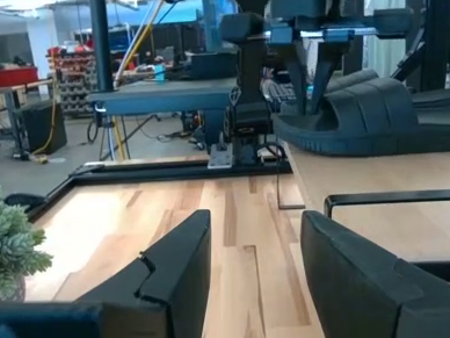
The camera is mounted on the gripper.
1. hmm, the black slide at (367, 123)... left of my hand or right?
Right.
2. I need the approach-axis distance from the fingertips to the black slide at (367, 123).
270 millimeters.
